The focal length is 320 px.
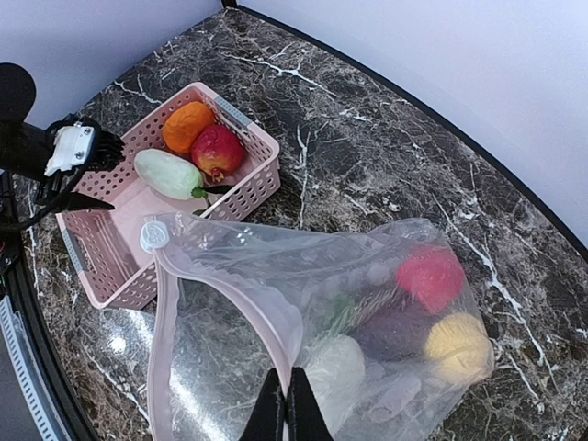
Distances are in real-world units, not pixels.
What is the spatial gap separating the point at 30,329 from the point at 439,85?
794mm

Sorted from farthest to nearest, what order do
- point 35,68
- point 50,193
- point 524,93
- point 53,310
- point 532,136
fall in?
point 35,68, point 53,310, point 532,136, point 524,93, point 50,193

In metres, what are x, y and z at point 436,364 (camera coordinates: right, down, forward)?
(0.165, 0.156, 0.293)

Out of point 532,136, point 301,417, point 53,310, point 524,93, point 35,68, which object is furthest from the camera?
point 35,68

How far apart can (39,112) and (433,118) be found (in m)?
0.831

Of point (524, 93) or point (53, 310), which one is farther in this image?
point (53, 310)

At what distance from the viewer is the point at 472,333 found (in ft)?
0.979

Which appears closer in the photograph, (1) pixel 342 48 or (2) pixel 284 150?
(2) pixel 284 150

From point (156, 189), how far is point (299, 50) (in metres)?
0.377

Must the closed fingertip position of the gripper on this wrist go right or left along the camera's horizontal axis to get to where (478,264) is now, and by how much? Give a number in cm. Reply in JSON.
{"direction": "right", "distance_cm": 24.8}

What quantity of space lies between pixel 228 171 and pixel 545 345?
19.55 inches

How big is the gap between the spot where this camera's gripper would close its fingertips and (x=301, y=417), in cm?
2.8

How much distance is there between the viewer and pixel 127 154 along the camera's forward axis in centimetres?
43.6

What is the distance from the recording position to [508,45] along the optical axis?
281mm

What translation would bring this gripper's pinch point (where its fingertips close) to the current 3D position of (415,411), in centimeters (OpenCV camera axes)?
(14.4, 15.8, 19.2)

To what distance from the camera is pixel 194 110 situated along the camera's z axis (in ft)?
1.385

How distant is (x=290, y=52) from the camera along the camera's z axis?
55.3 centimetres

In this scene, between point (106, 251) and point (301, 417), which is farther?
point (106, 251)

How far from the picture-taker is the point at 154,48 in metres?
0.658

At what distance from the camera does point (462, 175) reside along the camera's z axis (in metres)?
0.402

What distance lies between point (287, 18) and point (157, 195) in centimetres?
48.1

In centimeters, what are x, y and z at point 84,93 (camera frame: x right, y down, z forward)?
(-48.6, -31.0, 61.3)

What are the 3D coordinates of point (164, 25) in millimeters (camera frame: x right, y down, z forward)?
(-297, -483, 635)

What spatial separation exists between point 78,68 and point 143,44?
0.170m

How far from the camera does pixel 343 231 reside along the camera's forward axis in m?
0.392

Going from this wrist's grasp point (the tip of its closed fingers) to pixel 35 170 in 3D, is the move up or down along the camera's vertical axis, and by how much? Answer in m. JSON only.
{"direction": "up", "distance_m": 0.105}

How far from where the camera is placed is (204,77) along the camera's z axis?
56.0 cm
